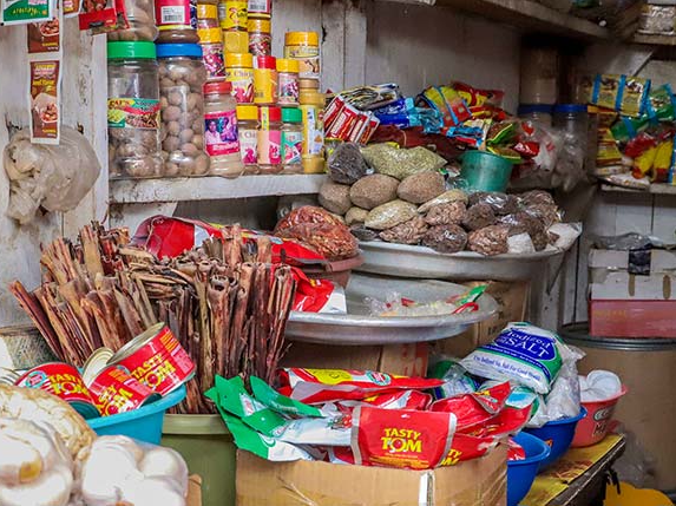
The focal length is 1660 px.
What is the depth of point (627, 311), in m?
4.350
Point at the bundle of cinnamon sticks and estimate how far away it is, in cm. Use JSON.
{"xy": [169, 294], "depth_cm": 225.8}
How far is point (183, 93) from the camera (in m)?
2.626
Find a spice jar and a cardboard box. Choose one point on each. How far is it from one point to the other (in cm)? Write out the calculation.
Spice jar: pixel (133, 110), depth ~ 250.3 cm
Cardboard box: pixel (644, 275), depth ~ 434.4 cm
Difference in the image plane ~ 125.0 cm
Depth difference = 434.4 - 250.3 = 184.1 cm
Straight-line distance = sqrt(difference in the image plane**2 + depth difference**2) = sqrt(125.0**2 + 184.1**2) = 222.5 cm
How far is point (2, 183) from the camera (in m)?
2.314
